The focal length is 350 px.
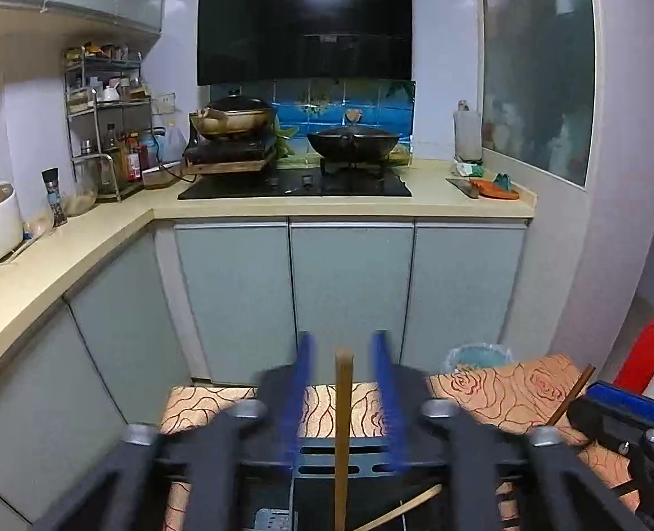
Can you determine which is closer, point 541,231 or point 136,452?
point 136,452

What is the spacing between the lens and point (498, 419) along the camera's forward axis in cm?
40.7

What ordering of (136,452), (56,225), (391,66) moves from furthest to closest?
(391,66)
(56,225)
(136,452)

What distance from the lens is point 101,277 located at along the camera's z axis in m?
0.735

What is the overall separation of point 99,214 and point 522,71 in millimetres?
1484

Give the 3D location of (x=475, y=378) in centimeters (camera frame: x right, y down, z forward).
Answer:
(22.4, 17.4, 47.8)

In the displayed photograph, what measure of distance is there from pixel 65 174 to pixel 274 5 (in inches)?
39.07

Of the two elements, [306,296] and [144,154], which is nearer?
[306,296]

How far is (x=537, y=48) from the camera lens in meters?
0.784

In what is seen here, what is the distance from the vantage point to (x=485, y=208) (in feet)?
3.126

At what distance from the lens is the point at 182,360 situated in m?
1.214

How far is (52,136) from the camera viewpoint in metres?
0.852

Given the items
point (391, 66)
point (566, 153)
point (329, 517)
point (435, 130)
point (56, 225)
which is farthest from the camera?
point (435, 130)

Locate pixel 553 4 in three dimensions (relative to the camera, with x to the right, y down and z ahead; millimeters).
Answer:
(651, -758, 630)

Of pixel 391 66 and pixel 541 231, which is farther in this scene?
pixel 391 66

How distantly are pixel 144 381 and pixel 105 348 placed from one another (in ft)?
0.752

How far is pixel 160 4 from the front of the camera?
109.5 cm

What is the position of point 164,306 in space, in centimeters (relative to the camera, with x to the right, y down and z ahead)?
(-55.5, 14.2, 109.7)

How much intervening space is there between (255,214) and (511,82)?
1.010 meters

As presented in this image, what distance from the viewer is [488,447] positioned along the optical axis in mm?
61

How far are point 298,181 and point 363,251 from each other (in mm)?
337

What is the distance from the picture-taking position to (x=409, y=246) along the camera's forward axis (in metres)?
1.013

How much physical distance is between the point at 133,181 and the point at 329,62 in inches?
34.63
